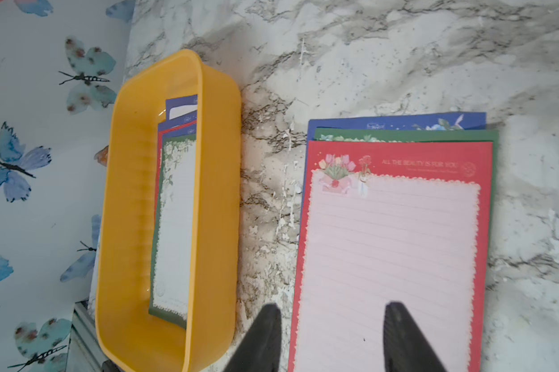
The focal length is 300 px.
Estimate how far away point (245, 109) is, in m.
0.39
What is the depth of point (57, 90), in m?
0.62
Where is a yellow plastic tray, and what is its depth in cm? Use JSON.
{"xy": [150, 348], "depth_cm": 38.5}
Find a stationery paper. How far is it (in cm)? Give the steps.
Location: (397, 201)
Edges: (297, 269), (484, 282)
Size in pixels = sqrt((484 - 297)^2 + (282 - 269)^2) = 187 px
Real size: about 17.0 cm
Depth = focal length * real size / size in pixels = 300 * 17.0 / 187 = 27.3 cm
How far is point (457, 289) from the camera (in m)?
0.22
